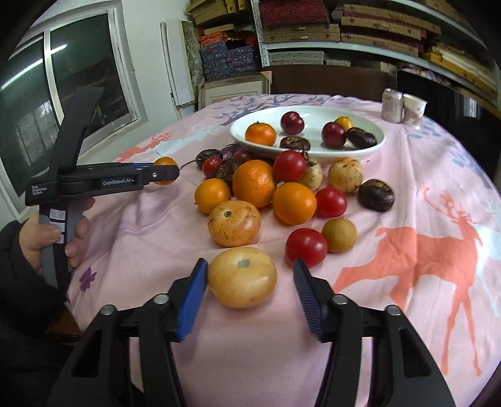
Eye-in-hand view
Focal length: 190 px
- At what distance from the camera does the white oval plate near (313, 114) appear (meters)? No need to be exact.
- Approximately 0.36 meters.
- At what distance from the camera does the pale yellow fruit near (243, 277) appear (meters)? No need to be exact.
- Approximately 0.10 meters.
- Give me the width of the pale yellow fruit near (243, 277), please. Use meters. No need to be exact.
- About 0.04 meters, judging by the image.
